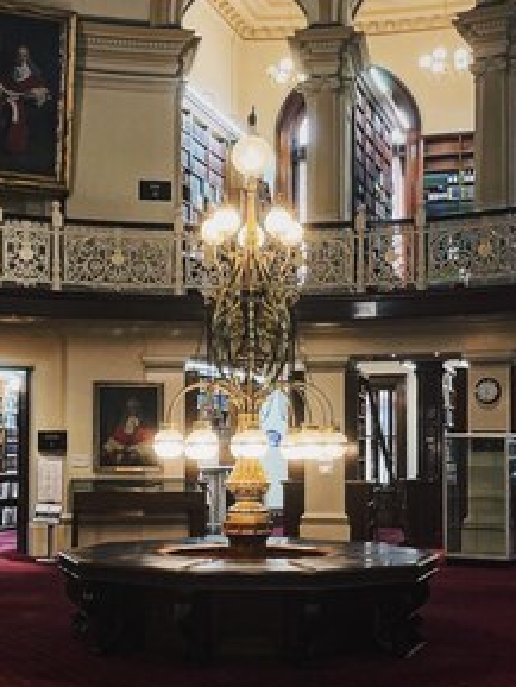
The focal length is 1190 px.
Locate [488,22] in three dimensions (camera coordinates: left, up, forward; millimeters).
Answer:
(-2729, 3801, 14414)

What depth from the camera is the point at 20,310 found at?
13407 millimetres

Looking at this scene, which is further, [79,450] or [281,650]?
[79,450]

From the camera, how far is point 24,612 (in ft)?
31.4

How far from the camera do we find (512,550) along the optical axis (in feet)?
44.4

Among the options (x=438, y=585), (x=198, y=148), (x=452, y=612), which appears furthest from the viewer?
(x=198, y=148)

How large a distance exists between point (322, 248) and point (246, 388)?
6.91 metres

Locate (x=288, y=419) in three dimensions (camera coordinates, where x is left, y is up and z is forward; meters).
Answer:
(-0.23, -0.58, 8.96)

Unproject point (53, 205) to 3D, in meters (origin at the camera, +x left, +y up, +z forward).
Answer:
(2.44, 1.64, 14.12)

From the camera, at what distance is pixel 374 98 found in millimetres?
17513

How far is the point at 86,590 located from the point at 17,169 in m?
7.76

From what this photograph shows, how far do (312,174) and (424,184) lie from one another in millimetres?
4147

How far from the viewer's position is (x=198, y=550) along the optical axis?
27.1 feet

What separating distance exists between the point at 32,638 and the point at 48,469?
6.25 m

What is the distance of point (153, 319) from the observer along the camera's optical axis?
1396cm

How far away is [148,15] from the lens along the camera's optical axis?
49.9 feet

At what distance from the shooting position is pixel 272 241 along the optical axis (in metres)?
8.03

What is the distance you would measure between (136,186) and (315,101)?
2.54 m

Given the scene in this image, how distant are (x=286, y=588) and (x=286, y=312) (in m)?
1.78

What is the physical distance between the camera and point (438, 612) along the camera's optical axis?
32.0 ft

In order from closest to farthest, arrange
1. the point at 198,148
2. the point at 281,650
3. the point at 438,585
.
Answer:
the point at 281,650 < the point at 438,585 < the point at 198,148

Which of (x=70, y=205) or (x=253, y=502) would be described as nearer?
(x=253, y=502)

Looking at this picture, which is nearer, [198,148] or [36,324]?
[36,324]
